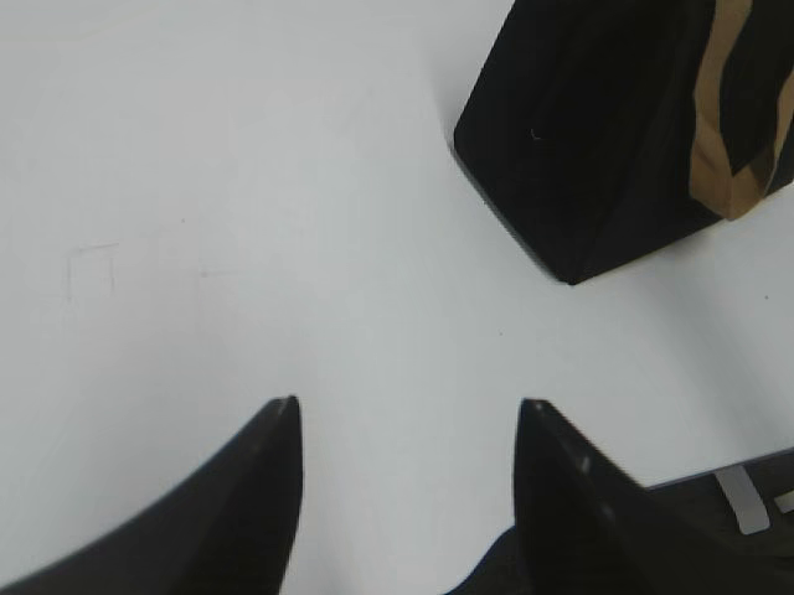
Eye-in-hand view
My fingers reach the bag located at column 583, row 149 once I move 11 cm right, 2 cm up and 28 cm forward.
